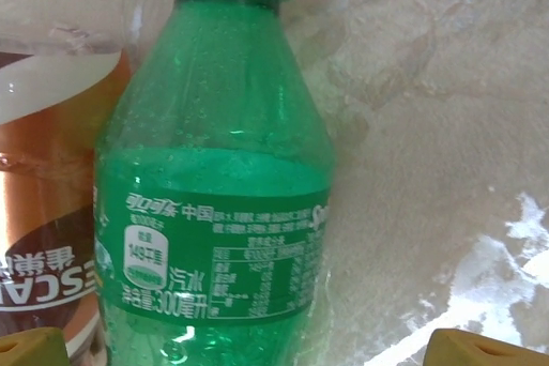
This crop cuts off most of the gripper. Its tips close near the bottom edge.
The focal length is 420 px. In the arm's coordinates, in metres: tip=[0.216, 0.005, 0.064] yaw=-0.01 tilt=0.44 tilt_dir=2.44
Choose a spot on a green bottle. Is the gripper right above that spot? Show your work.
Green bottle: at (214, 220)
Going straight down, the gripper lands at: (245, 348)
Error right in the image ≈ -0.004 m
Error up in the image ≈ 0.031 m
Image right, in the arm's axes = (cos(yaw), sin(yaw)) = (cos(-0.01), sin(-0.01)) = (1.000, -0.010)
Image up, in the arm's axes = (-sin(yaw), cos(yaw)) = (0.010, 1.000)
Move = error right × image right + error up × image up = -0.004 × (1.000, -0.010) + 0.031 × (0.010, 1.000) = (-0.004, 0.031) m
Target = tip + move = (0.216, 0.005) + (-0.004, 0.031) = (0.212, 0.036) m
Distance to move = √((-0.004)² + 0.031²) = 0.031 m
Lined up (within 0.02 m)? 0.031 ≥ 0.02, so no
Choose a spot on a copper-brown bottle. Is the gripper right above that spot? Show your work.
Copper-brown bottle: at (21, 232)
Going straight down, the gripper lands at: (245, 348)
Error right in the image ≈ -0.063 m
Error up in the image ≈ 0.021 m
Image right, in the arm's axes = (cos(yaw), sin(yaw)) = (cos(-0.01), sin(-0.01)) = (1.000, -0.010)
Image up, in the arm's axes = (-sin(yaw), cos(yaw)) = (0.010, 1.000)
Move = error right × image right + error up × image up = -0.063 × (1.000, -0.010) + 0.021 × (0.010, 1.000) = (-0.063, 0.022) m
Target = tip + move = (0.216, 0.005) + (-0.063, 0.022) = (0.153, 0.027) m
Distance to move = √((-0.063)² + 0.022²) = 0.067 m
Lined up (within 0.02 m)? 0.067 ≥ 0.02, so no
